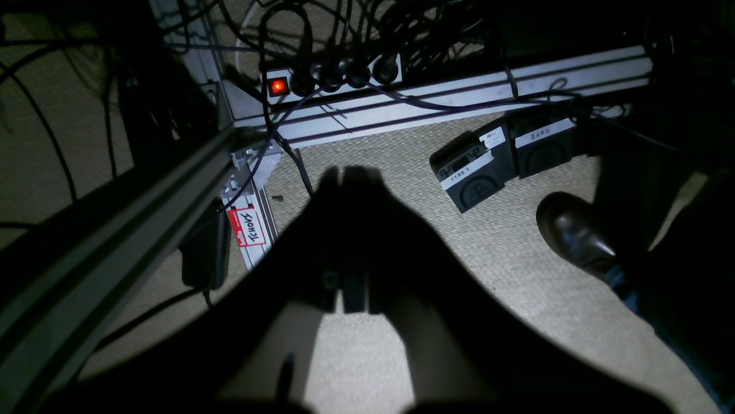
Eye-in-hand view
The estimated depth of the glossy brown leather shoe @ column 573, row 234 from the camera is 24.7 inches.
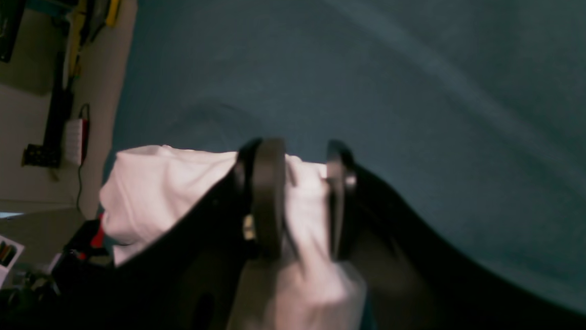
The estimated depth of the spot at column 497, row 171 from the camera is 4.3 inches.
